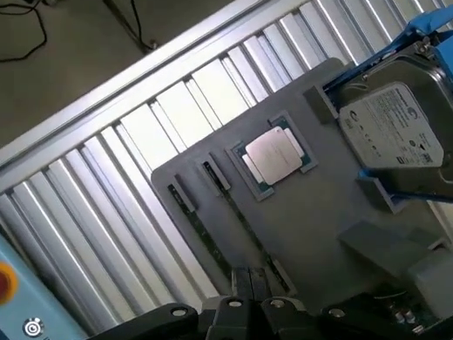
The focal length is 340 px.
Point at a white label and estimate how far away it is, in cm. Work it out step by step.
Position in the image: (397, 129)
Opposite edges: (369, 94), (407, 168)
Size in pixels = √((407 - 369)² + (168 - 94)²) = 83 px
True size ≈ 6.1 cm
Distance = focal length × true size / size in pixels = 340 × 6.1 / 83 = 25.0 cm
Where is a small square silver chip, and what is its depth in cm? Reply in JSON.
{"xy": [274, 155], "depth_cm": 30.3}
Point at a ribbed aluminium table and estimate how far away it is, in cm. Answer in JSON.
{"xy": [119, 186], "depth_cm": 32.6}
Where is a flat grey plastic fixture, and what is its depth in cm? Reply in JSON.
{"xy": [336, 212], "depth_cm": 31.9}
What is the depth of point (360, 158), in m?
0.308
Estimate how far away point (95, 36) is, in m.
1.195
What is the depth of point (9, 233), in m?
0.325
